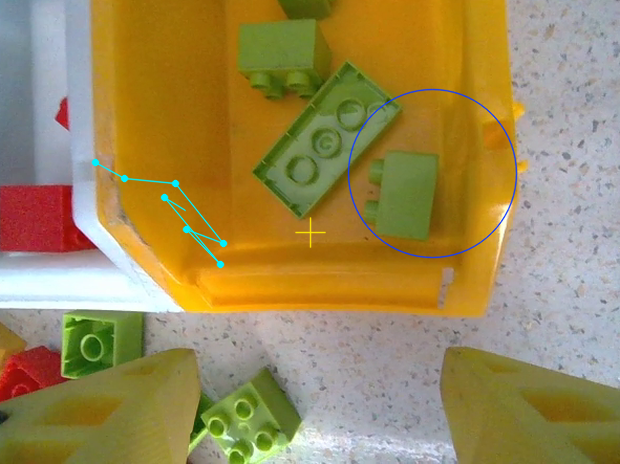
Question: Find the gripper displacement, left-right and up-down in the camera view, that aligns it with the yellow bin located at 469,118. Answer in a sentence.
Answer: To face the yellow bin located at 469,118 head-on, the hand should translate 0.039 m to the right and 0.048 m up.

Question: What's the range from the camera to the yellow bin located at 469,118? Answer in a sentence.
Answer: The yellow bin located at 469,118 sits 0.105 m from the camera.

